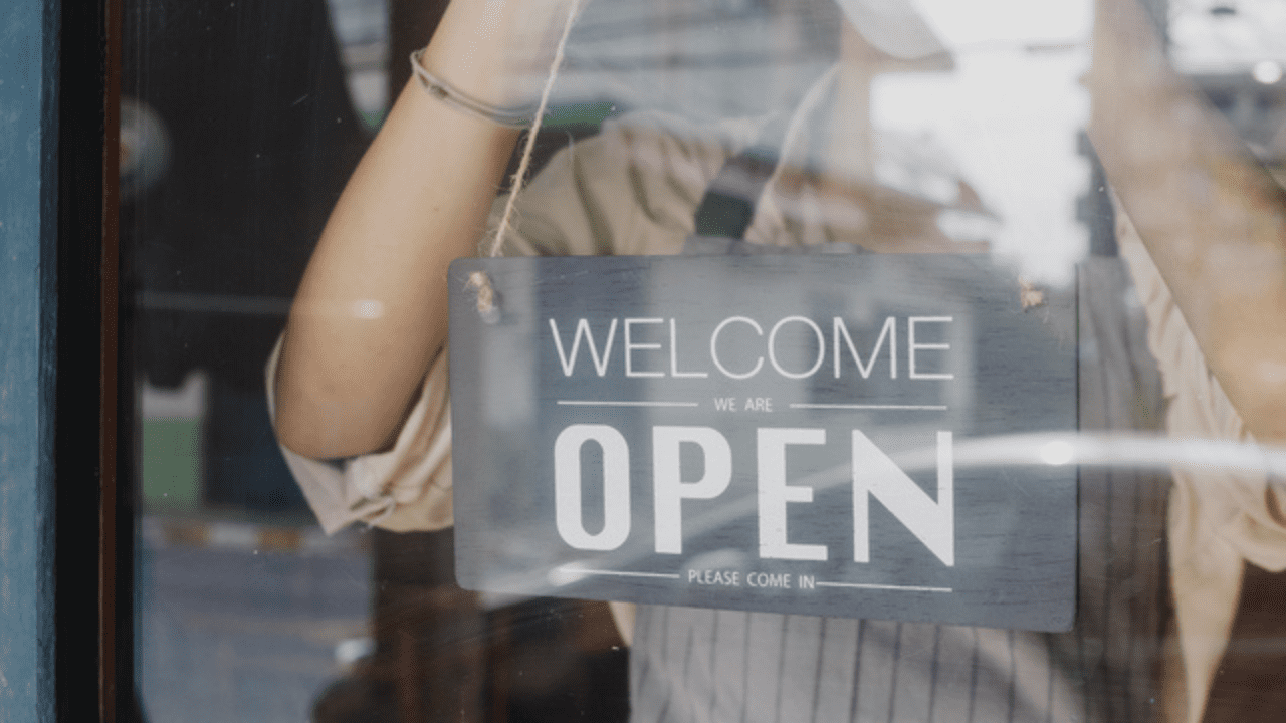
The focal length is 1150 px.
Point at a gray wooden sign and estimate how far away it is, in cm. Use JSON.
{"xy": [764, 435], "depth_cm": 53.4}
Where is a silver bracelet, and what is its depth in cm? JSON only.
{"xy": [468, 101], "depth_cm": 57.6}
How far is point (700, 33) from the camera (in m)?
0.545
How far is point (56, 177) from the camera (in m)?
0.628
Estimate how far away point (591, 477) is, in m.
0.553
